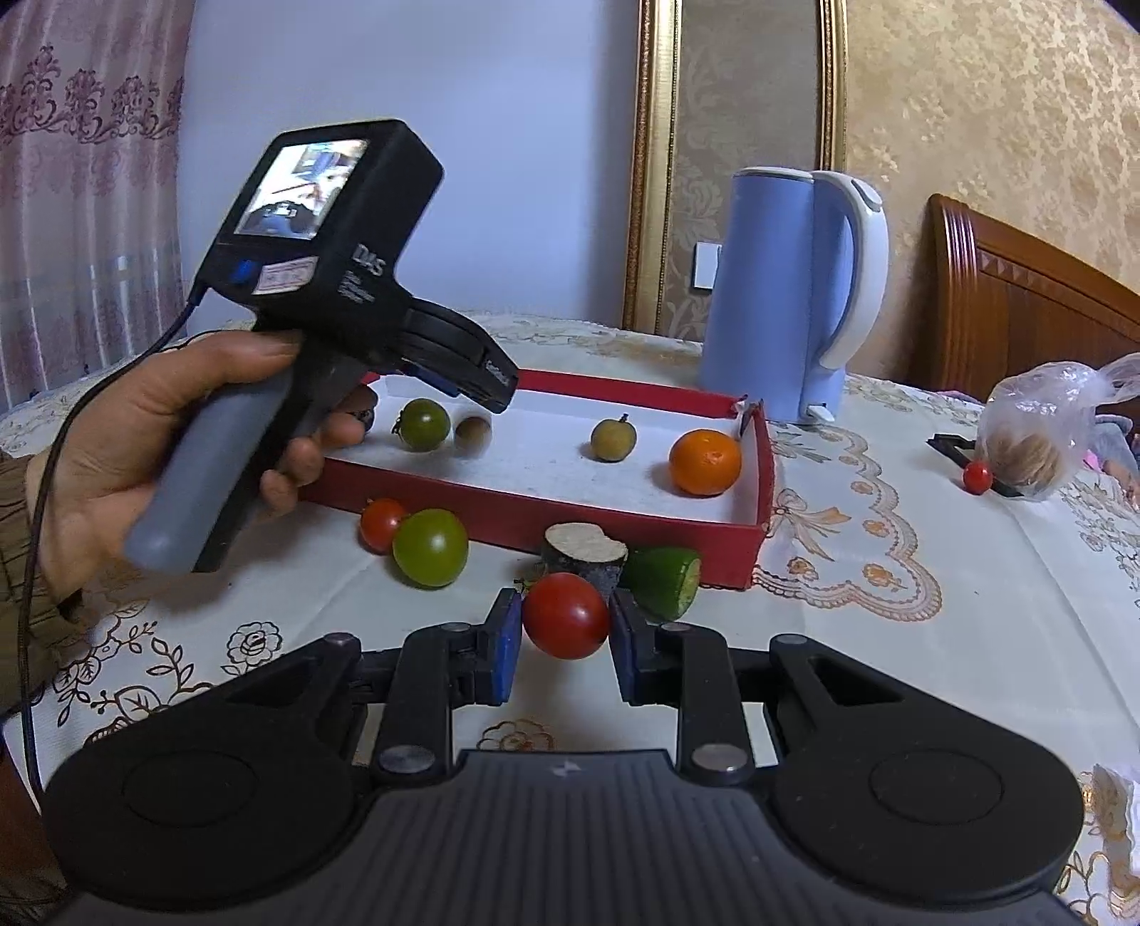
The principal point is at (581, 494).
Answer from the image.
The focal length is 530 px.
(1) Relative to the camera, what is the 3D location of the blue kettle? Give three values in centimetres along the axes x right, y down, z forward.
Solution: [20.7, -17.7, 40.6]
